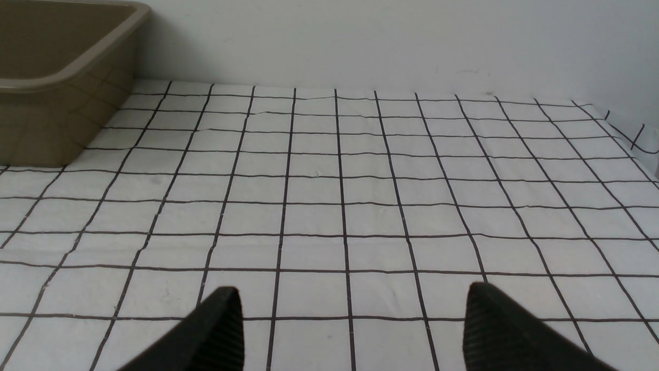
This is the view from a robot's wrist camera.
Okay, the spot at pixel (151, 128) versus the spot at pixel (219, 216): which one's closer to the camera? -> Going with the spot at pixel (219, 216).
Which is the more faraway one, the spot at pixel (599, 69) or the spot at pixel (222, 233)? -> The spot at pixel (599, 69) sits farther back.
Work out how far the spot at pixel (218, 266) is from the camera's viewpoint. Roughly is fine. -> About 333 mm.
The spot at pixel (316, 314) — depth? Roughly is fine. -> Depth: 302 mm.
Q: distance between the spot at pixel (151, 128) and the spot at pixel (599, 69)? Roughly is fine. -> Looks like 494 mm.
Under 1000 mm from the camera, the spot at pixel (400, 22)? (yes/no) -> yes
